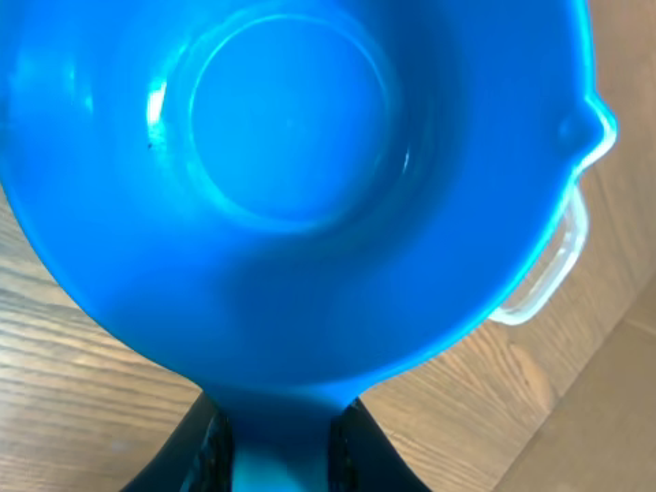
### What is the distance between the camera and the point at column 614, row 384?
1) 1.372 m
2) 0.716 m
2) 0.716 m

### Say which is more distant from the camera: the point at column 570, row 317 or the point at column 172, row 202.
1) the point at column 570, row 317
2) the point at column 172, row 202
1) the point at column 570, row 317

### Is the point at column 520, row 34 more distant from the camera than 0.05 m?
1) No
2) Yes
2) Yes

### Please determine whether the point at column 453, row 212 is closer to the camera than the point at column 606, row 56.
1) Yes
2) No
1) Yes

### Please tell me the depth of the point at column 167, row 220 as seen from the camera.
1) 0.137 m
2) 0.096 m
2) 0.096 m

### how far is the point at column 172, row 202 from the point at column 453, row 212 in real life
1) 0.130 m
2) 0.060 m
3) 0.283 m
2) 0.060 m

